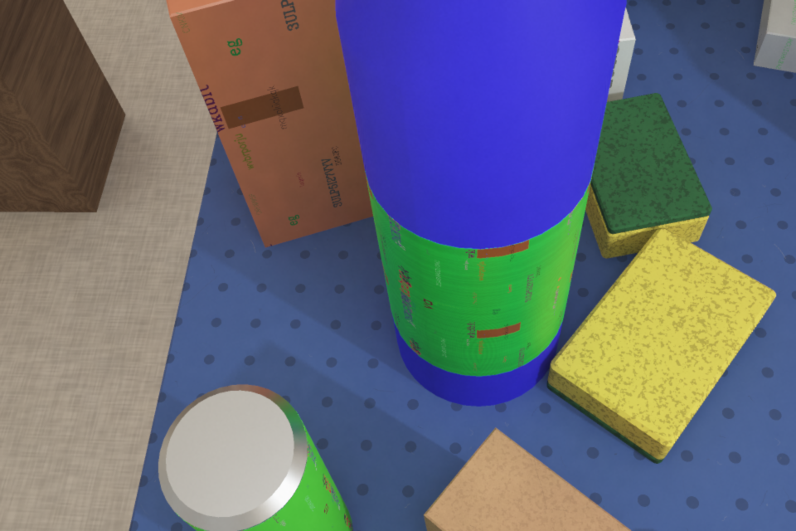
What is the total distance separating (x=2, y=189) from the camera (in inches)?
60.04

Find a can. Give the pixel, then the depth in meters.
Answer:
[247,466], 0.282 meters

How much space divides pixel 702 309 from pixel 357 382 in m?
0.181

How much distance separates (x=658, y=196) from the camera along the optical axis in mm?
446

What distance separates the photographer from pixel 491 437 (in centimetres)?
34.1

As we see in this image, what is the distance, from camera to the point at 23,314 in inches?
58.01

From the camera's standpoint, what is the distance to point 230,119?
0.392 meters

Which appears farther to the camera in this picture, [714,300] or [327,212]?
[327,212]

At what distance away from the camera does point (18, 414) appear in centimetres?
137.5

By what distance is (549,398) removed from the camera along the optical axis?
0.426 m

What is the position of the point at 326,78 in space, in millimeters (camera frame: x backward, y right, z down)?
(-388, -34, -88)

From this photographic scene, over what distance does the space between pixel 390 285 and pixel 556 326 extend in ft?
0.275

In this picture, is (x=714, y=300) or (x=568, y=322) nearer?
(x=714, y=300)

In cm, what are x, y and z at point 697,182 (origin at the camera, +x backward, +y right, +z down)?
(-44.9, 16.3, -4.5)

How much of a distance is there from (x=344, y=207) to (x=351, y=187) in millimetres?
19

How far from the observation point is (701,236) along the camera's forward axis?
1.535ft

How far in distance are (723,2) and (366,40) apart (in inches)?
16.31

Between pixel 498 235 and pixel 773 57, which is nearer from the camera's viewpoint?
pixel 498 235
